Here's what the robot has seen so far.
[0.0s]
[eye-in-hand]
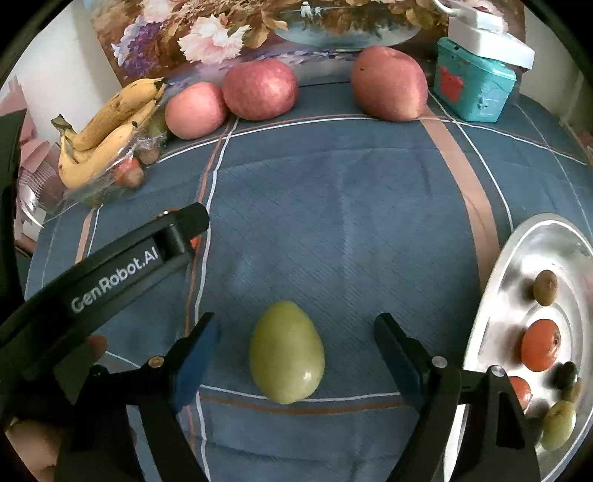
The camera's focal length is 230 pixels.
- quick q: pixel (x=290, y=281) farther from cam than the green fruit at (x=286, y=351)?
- Yes
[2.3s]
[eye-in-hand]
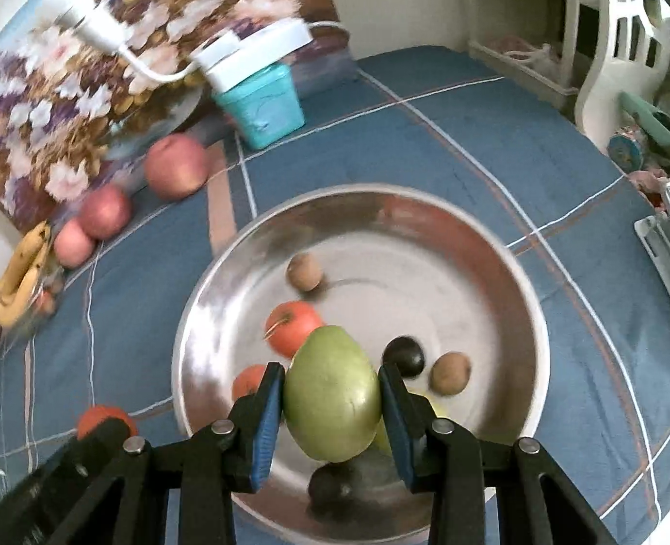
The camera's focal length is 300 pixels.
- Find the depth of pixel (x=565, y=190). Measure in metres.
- 0.202 metres.
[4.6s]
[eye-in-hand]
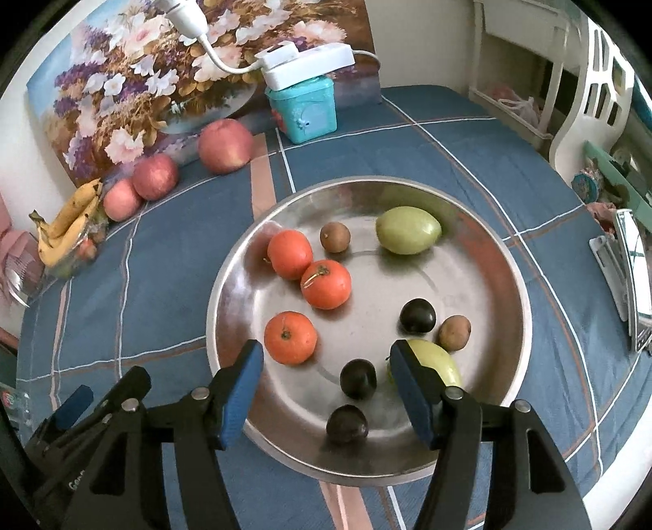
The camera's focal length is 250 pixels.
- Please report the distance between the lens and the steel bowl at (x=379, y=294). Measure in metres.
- About 0.187 metres from the camera.
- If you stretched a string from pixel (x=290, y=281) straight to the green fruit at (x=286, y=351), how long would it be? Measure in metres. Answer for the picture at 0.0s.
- roughly 0.049 metres
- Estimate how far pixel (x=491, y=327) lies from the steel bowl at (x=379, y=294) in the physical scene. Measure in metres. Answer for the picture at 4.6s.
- My estimate is 0.091 metres.
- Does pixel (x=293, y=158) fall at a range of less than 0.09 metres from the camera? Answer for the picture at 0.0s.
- No
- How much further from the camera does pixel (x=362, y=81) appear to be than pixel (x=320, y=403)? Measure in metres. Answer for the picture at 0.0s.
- by 0.037 metres
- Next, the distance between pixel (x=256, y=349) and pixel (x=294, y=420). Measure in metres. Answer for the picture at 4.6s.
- I'd say 0.076 metres.
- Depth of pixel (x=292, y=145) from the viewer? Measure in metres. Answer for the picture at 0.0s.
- Maybe 0.174 metres.
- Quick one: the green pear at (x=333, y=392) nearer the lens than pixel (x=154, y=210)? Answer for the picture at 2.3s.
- Yes
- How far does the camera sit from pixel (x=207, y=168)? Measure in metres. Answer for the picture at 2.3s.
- It's 0.297 metres away.
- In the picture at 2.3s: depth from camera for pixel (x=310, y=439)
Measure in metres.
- Somewhere near 0.088 metres.
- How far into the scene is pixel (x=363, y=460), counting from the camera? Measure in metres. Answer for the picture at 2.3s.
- It's about 0.148 metres away.
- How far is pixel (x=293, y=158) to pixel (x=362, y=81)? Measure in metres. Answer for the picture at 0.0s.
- Around 0.094 metres.
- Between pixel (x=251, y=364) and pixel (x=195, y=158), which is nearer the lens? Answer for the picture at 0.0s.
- It looks like pixel (x=251, y=364) is nearer.
